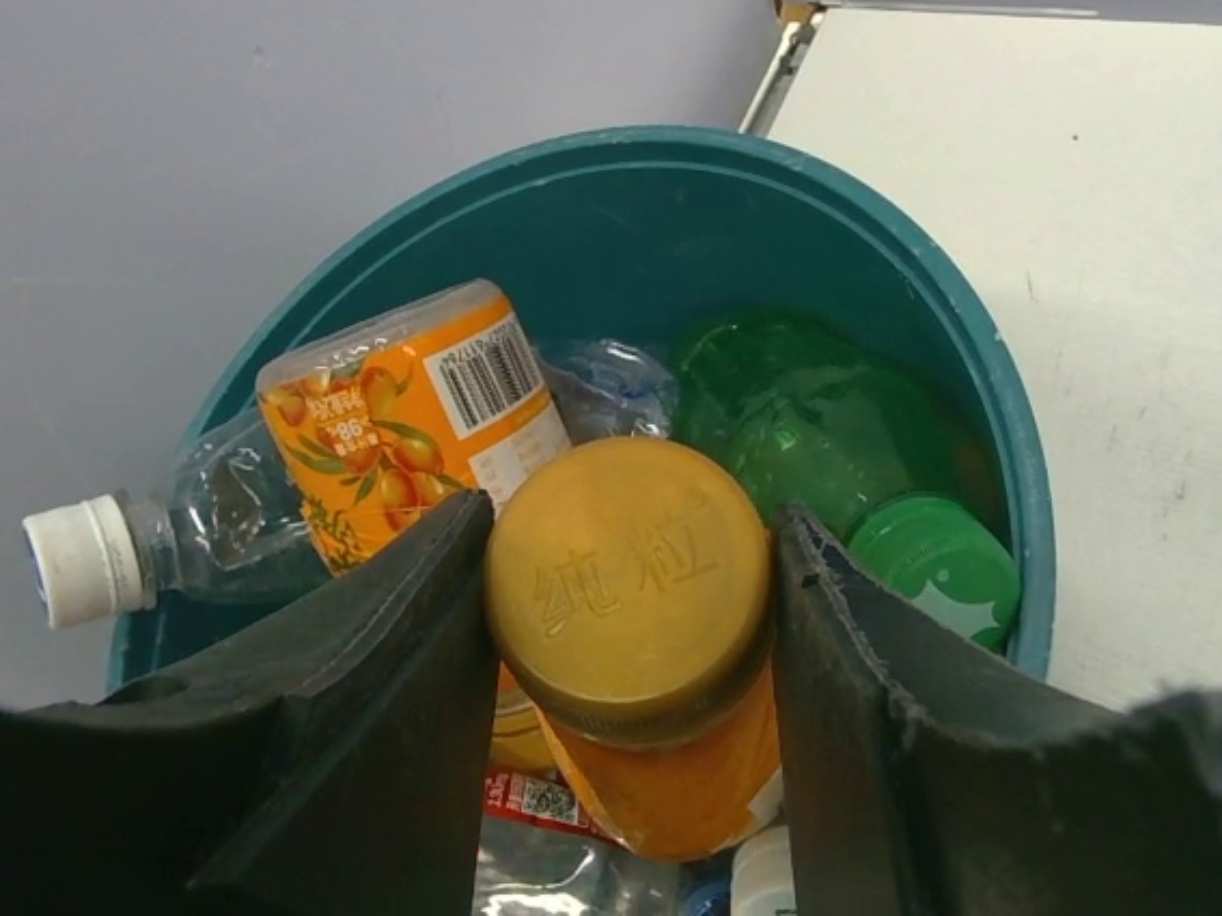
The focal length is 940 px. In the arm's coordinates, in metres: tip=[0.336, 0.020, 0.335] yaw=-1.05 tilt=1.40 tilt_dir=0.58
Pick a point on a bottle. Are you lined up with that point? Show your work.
Bottle: at (628, 548)
Spot straight below the gripper: (633, 516)
Gap right in the picture ≈ 0.010 m
Gap up in the picture ≈ -0.015 m
Picture right, in the arm's axes = (cos(yaw), sin(yaw)) = (cos(-1.05), sin(-1.05)) = (0.498, -0.867)
Picture up, in the arm's axes = (-sin(yaw), cos(yaw)) = (0.867, 0.498)
Move = gap right * picture right + gap up * picture up = 0.010 * (0.498, -0.867) + (-0.015) * (0.867, 0.498) = (-0.008, -0.016) m
Goal = tip + move = (0.336, 0.020) + (-0.008, -0.016) = (0.328, 0.004) m
Length of the move = sqrt((-0.008)^2 + (-0.016)^2) = 0.018 m
Lined up (within 0.02 m)? 0.018 < 0.02, so yes
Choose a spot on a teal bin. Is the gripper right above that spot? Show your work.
Teal bin: at (641, 227)
Spot straight below the gripper: (633, 516)
Gap right in the picture ≈ -0.032 m
Gap up in the picture ≈ 0.127 m
Picture right, in the arm's axes = (cos(yaw), sin(yaw)) = (cos(-1.05), sin(-1.05)) = (0.498, -0.867)
Picture up, in the arm's axes = (-sin(yaw), cos(yaw)) = (0.867, 0.498)
Move = gap right * picture right + gap up * picture up = -0.032 * (0.498, -0.867) + 0.127 * (0.867, 0.498) = (0.094, 0.091) m
Goal = tip + move = (0.336, 0.020) + (0.094, 0.091) = (0.430, 0.111) m
Length of the move = sqrt(0.094^2 + 0.091^2) = 0.131 m
Lined up (within 0.02 m)? 0.131 >= 0.02, so no
